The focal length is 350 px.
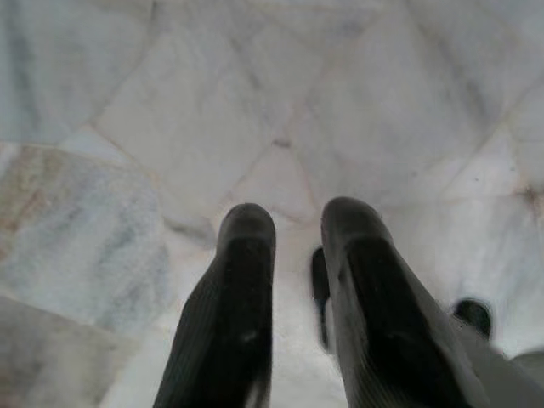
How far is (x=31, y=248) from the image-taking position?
693 mm

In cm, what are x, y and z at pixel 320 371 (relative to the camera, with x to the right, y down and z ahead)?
(8.3, 31.6, 64.3)

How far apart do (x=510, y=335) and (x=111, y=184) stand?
0.806m

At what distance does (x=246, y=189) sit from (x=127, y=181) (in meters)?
0.241

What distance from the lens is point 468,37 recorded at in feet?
2.118

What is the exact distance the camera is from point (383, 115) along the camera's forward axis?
64.9 centimetres

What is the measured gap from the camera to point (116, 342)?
674 mm

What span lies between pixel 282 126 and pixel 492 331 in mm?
543

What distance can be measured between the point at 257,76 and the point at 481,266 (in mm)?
553

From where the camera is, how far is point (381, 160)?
646 millimetres

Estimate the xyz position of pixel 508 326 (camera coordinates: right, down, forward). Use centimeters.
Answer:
(42.5, 22.5, 62.4)

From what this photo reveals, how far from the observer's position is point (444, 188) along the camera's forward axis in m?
0.638

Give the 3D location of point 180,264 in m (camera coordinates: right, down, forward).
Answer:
(-0.185, 0.118, 0.667)

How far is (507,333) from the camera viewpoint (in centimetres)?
62.4

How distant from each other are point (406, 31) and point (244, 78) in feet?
1.060

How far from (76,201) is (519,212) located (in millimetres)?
852

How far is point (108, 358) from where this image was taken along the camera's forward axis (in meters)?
0.675

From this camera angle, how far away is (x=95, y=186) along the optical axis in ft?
2.246
